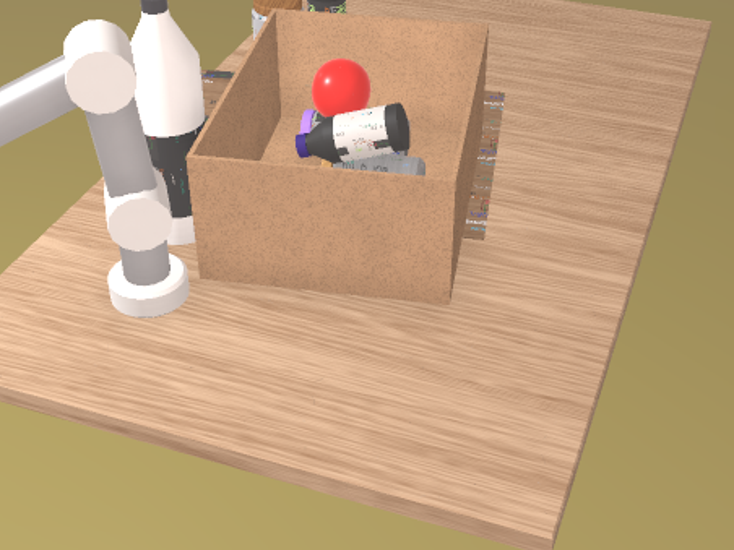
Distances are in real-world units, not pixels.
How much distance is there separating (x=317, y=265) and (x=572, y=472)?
388 mm

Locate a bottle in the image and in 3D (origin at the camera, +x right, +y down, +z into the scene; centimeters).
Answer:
(168, 104), at (-22.7, -19.5, 131.0)

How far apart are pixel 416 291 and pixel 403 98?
403mm

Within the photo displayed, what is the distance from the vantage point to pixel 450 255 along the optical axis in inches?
50.70

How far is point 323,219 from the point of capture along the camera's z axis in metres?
1.289

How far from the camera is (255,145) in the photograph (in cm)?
154.8

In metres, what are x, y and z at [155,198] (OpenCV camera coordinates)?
(-0.228, -0.082, 1.235)

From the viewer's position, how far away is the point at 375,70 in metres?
1.607

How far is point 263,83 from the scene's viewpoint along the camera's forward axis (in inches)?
61.30

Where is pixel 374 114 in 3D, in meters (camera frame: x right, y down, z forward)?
(0.009, -0.194, 1.383)

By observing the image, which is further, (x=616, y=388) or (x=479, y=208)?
(x=616, y=388)

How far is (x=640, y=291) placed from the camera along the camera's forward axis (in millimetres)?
2463

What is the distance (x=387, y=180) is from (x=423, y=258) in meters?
0.108

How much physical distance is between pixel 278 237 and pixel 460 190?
0.216 m

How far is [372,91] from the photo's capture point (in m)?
1.628

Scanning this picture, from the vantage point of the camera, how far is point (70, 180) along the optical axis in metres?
2.823
